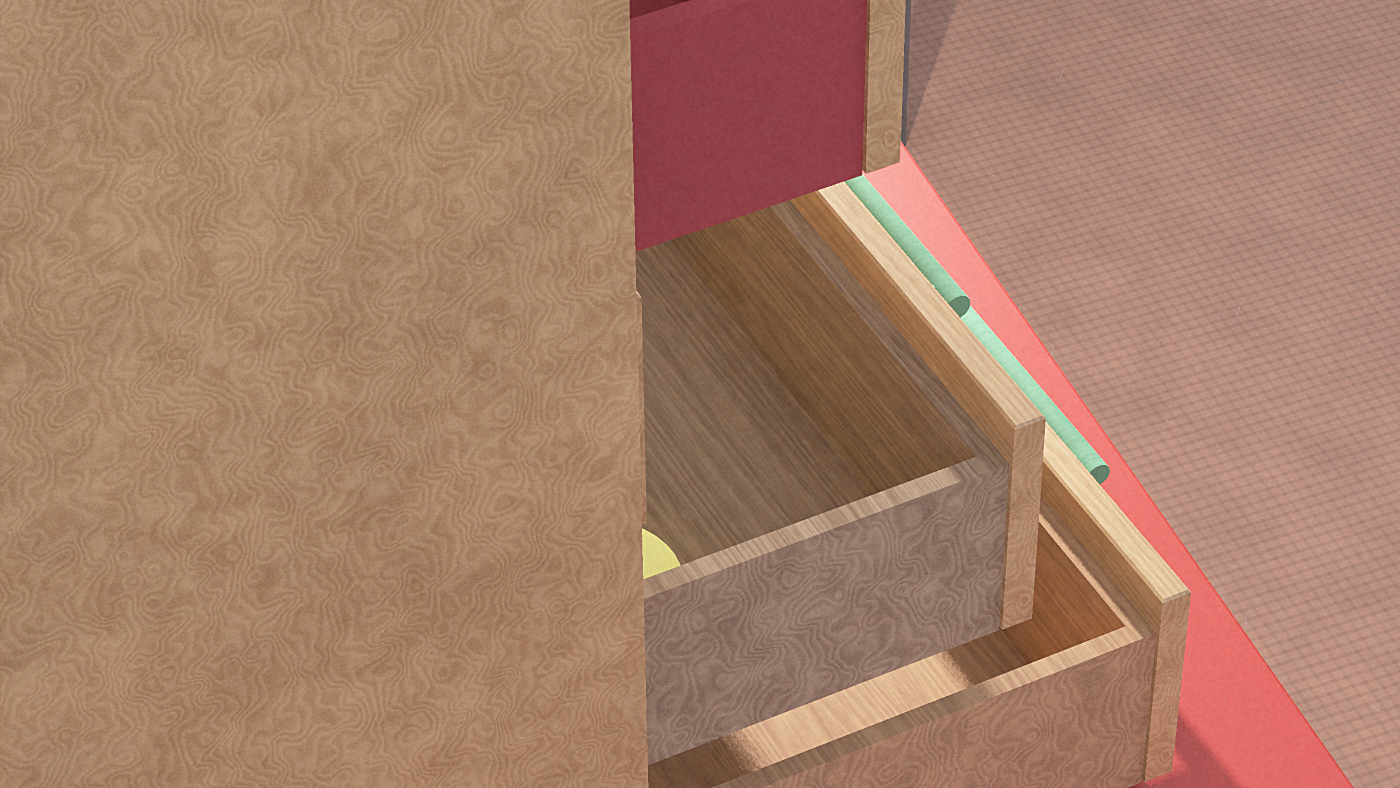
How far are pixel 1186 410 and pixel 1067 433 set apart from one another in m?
1.33

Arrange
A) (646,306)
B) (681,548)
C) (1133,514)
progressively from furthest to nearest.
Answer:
(1133,514) → (646,306) → (681,548)

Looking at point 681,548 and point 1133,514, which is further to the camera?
point 1133,514

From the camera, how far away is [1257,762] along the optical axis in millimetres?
1510

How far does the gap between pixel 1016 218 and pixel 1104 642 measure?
161.2 centimetres

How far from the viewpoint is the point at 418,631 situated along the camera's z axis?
1.21 meters

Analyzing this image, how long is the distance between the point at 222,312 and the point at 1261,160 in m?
2.06

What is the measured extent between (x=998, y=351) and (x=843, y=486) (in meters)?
0.17

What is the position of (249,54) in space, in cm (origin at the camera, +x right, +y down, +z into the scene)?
(-11.8, -8.9, 104.2)

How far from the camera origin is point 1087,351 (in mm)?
2910

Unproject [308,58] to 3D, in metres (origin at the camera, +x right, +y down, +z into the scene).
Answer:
(-0.103, -0.089, 1.052)

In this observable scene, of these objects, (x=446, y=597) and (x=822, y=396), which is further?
(x=822, y=396)

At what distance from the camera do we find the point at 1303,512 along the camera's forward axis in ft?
9.13

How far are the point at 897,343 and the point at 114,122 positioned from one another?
41.0cm

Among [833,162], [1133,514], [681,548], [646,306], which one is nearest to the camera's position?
[833,162]

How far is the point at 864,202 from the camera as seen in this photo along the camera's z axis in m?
1.47

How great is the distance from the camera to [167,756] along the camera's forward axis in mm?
1193

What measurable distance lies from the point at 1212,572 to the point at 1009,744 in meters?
1.33

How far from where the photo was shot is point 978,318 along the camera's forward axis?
1595mm

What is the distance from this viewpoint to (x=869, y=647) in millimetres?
1357

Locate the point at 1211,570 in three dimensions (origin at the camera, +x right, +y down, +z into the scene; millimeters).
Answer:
(352, 122, 2742)

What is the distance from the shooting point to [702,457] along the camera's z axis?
4.746 ft
